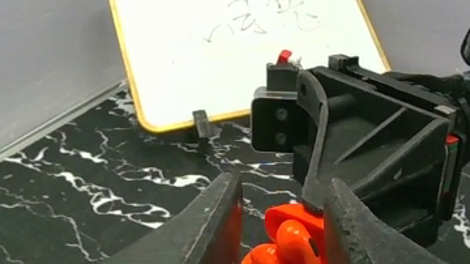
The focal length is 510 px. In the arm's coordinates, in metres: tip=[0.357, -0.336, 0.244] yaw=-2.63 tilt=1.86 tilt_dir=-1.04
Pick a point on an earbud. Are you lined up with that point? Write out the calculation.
Earbud: at (265, 259)
Where the gripper would land if it went straight down: below the image
Error right in the image ≈ -0.004 m
Error up in the image ≈ 0.025 m
Image right, in the arm's axes = (cos(yaw), sin(yaw)) = (cos(-2.63), sin(-2.63)) = (-0.872, -0.490)
Image up, in the arm's axes = (-sin(yaw), cos(yaw)) = (0.490, -0.872)
Move = error right * image right + error up * image up = -0.004 * (-0.872, -0.490) + 0.025 * (0.490, -0.872) = (0.016, -0.020) m
New position = tip + move = (0.357, -0.336) + (0.016, -0.020) = (0.373, -0.356) m
Distance to move = sqrt(0.016^2 + (-0.020)^2) = 0.026 m
Lined up (within 0.02 m)? 0.026 >= 0.02, so no
